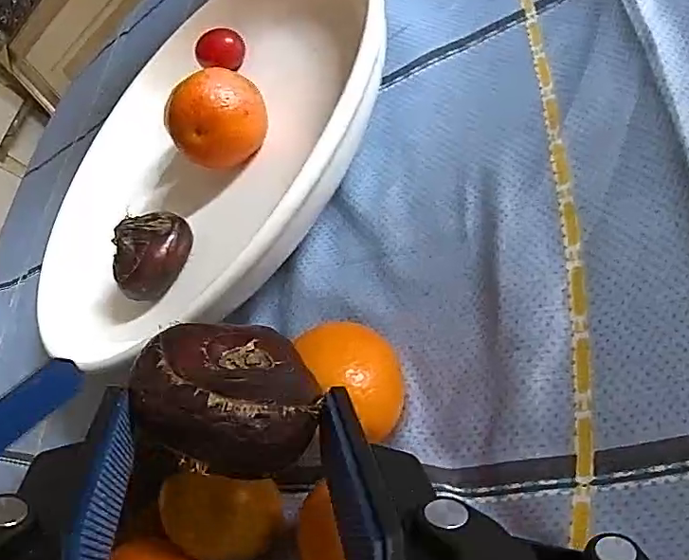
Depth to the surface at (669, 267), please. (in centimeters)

about 13.2 centimeters

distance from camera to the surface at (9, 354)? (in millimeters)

about 415 millimeters

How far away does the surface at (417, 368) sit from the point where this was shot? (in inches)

about 6.8 inches

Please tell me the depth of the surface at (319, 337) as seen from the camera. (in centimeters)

about 15.9 centimeters

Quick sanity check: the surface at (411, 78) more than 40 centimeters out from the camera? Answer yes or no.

no

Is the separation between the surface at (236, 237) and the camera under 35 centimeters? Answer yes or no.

yes

